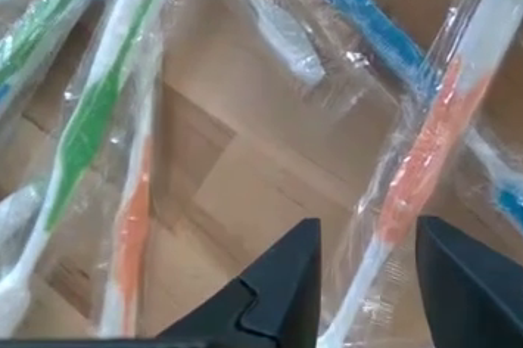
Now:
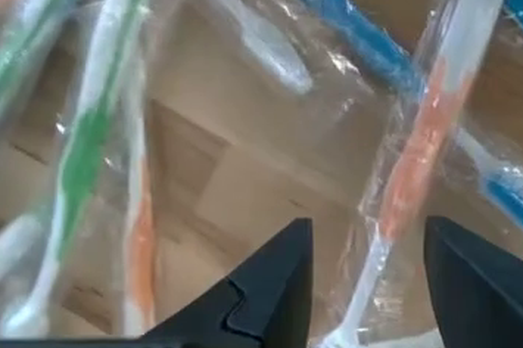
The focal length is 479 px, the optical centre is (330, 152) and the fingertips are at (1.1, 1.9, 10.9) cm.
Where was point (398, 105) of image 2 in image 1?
[408, 103]
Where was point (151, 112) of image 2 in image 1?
[161, 95]
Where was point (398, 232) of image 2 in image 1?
[397, 235]
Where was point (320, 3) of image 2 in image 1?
out of view
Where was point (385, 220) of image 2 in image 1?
[384, 222]
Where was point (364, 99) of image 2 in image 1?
[374, 94]
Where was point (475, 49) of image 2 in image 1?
[494, 51]
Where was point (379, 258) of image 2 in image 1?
[374, 262]
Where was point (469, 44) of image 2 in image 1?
[488, 46]
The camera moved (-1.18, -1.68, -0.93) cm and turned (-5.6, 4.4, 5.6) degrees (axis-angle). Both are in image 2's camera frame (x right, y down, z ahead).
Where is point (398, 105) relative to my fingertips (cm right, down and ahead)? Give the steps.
Match in image 1: (408, 103)
Lens distortion: small
With the camera's turn undone = (408, 103) rotated by (5.6, -4.4, -5.6) degrees = (364, 50)
Shift in y = 50 − 105 = -55 px
Pixels from centre = 50 − 152 = -102 px
Depth = (focal length × move down − pixels from centre × move ahead) ÷ shift = (479 × (-1.68) − (-102) × (-0.93)) ÷ (-55) = (-804.72 − 94.86) ÷ (-55) = -899.58 ÷ (-55) = 16.4 cm
Right of the camera = (x − centre x) × depth ÷ focal length = (398 − 330) × 16.4 ÷ 479 = 2.3 cm
Down from the camera = (y − centre y) × depth ÷ focal length = (105 − 152) × 16.4 ÷ 479 = -1.6 cm
From the fingertips = (right, down, depth) − fingertips = (2.3, -1.6, 16.4) − (1.1, 1.9, 10.9) = (1.2, -3.5, 5.5) cm
Between the fingers? no
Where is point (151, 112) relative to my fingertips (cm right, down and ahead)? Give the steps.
Match in image 1: (161, 95)
Lens distortion: small
With the camera's turn undone = (161, 95) rotated by (5.6, -4.4, -5.6) degrees = (108, 64)
Shift in y = 64 − 112 = -48 px
Pixels from centre = 64 − 152 = -88 px
Depth = (focal length × move down − pixels from centre × move ahead) ÷ shift = (479 × (-1.68) − (-88) × (-0.93)) ÷ (-48) = (-804.72 − 81.84) ÷ (-48) = -886.56 ÷ (-48) = 18.5 cm
Right of the camera = (x − centre x) × depth ÷ focal length = (151 − 330) × 18.5 ÷ 479 = -6.9 cm
Down from the camera = (y − centre y) × depth ÷ focal length = (112 − 152) × 18.5 ÷ 479 = -1.5 cm
From the fingertips = (right, down, depth) − fingertips = (-6.9, -1.5, 18.5) − (1.1, 1.9, 10.9) = (-8.0, -3.4, 7.6) cm
Between the fingers? no
